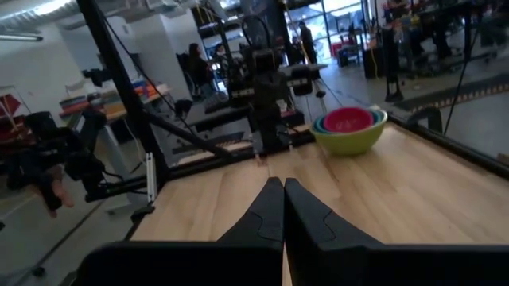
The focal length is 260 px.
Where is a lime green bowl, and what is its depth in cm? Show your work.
Location: (350, 137)
Endpoints: (320, 144), (382, 128)
Apparent span = sqrt((382 - 320)**2 + (144 - 128)**2) = 64 px
Actual span ~ 14.8 cm
Distance = focal length * actual span / apparent span = 260 * 14.8 / 64 = 60.1 cm
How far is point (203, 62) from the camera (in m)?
4.44
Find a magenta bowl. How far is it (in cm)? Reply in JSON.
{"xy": [347, 119], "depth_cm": 68.0}
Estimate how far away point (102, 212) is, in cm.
260.5
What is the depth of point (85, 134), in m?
0.87
